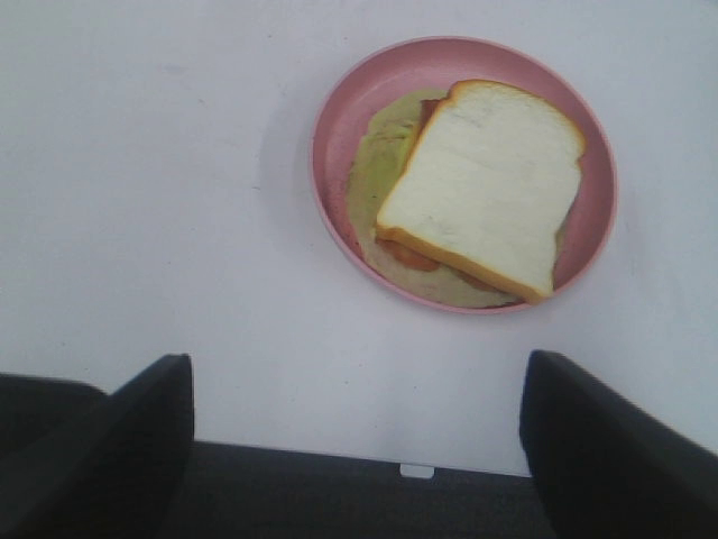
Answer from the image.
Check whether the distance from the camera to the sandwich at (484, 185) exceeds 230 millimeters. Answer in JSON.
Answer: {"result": true}
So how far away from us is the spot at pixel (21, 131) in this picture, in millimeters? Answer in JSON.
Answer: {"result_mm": 390}
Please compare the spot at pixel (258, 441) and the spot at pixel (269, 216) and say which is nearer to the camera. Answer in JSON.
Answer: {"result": "spot at pixel (258, 441)"}
